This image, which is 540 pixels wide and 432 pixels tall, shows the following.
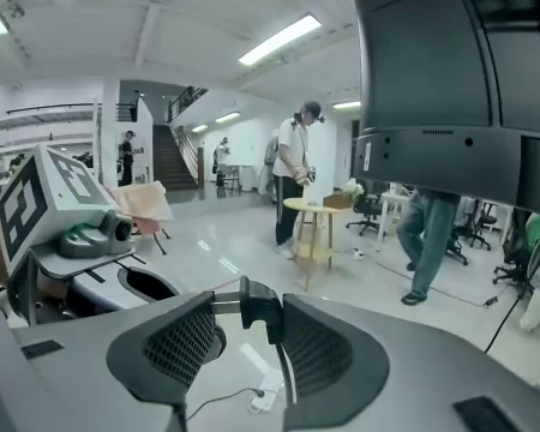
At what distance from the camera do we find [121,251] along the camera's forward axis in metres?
0.120

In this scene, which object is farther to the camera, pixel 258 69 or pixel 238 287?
pixel 258 69

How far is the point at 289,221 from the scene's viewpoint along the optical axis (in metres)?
2.077

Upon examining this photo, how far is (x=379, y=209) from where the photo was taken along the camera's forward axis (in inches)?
109.09

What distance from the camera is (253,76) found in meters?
2.830

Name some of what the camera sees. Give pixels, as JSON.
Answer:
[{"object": "white power strip", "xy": [262, 394]}, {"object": "cable", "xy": [222, 397]}]

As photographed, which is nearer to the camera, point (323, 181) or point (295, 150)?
point (295, 150)

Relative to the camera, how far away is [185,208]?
3337mm

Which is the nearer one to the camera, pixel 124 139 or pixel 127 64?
pixel 127 64

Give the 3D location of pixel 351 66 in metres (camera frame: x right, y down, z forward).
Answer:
(1.494, -2.590, 2.518)

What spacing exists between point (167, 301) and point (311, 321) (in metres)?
0.074

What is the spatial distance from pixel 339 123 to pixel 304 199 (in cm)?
392.0

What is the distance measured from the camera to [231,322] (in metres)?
1.144

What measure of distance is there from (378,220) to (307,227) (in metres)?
1.916

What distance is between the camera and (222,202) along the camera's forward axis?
390.2 centimetres

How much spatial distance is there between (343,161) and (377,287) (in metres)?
4.034

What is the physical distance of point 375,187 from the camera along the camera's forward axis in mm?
2939

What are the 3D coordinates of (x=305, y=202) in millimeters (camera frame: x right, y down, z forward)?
(303, -116, 1543)
